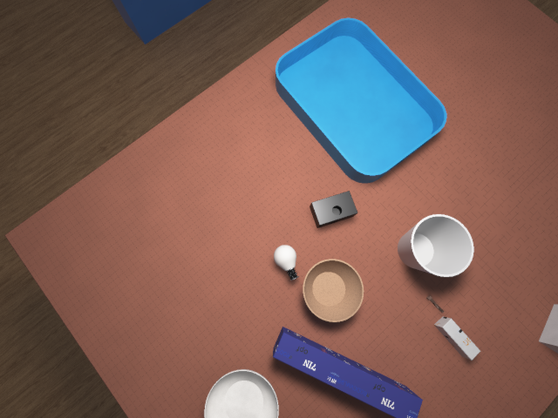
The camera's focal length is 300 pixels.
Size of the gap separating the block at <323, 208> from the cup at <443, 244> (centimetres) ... 8.0 centimetres
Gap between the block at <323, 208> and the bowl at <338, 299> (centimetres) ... 5.7 centimetres
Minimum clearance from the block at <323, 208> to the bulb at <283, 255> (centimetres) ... 5.5 centimetres
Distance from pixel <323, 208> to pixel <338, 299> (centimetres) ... 14.7 centimetres
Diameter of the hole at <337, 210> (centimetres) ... 1.6 centimetres
